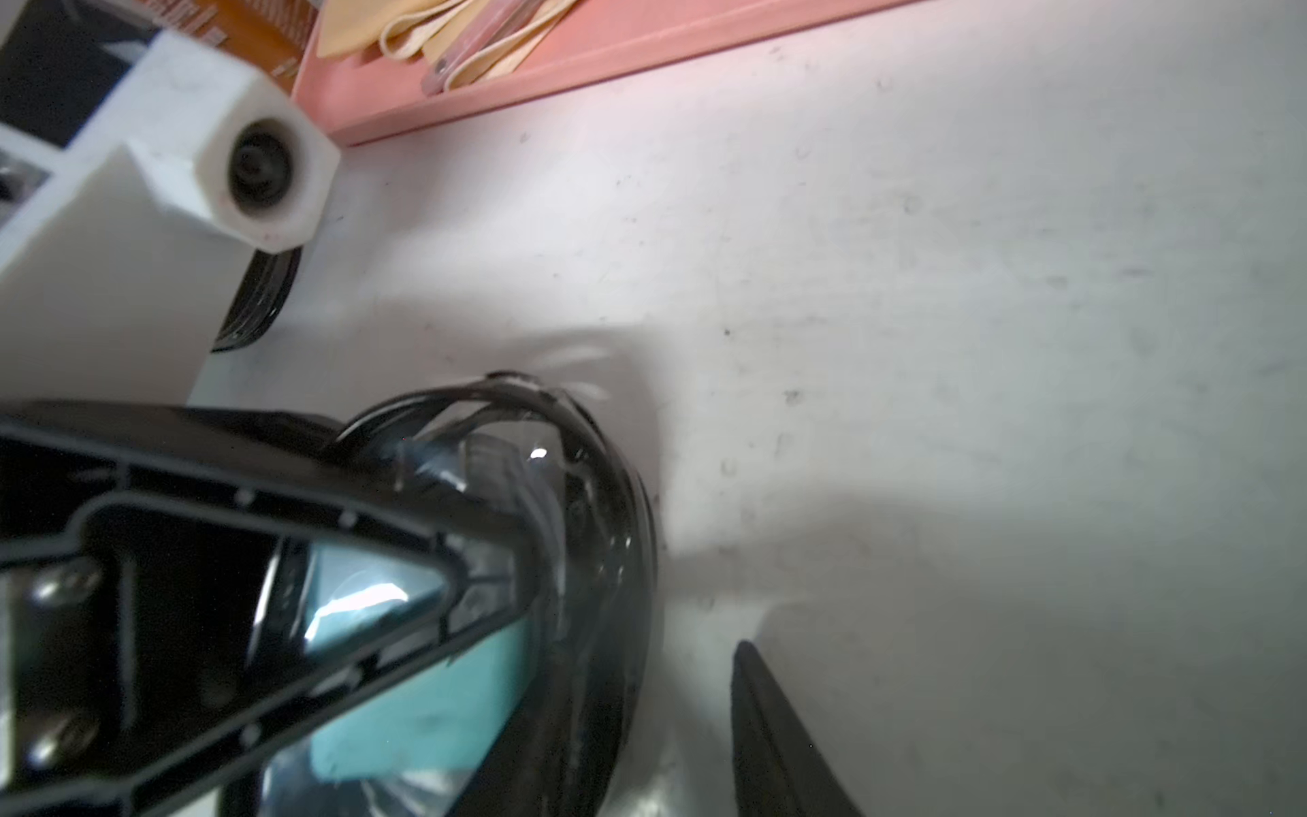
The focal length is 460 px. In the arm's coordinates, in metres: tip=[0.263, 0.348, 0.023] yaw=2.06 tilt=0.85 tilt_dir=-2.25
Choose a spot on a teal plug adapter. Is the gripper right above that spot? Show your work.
Teal plug adapter: pixel (423, 706)
Going straight down, the gripper lands at: (672, 654)
Gap right in the image ≈ -0.037 m
Gap up in the image ≈ -0.006 m
Image right, in the arm's axes = (cos(yaw), sin(yaw)) = (cos(2.06), sin(2.06)) = (-0.470, 0.883)
Image up, in the arm's axes = (-sin(yaw), cos(yaw)) = (-0.883, -0.470)
Move = gap right * image right + gap up * image up = -0.037 * (-0.470, 0.883) + (-0.006) * (-0.883, -0.470) = (0.023, -0.030) m
Target = tip + move = (0.263, 0.348) + (0.023, -0.030) = (0.286, 0.318) m
Distance to move = sqrt(0.023^2 + (-0.030)^2) = 0.038 m
Lined up (within 0.02 m)? 0.038 >= 0.02, so no
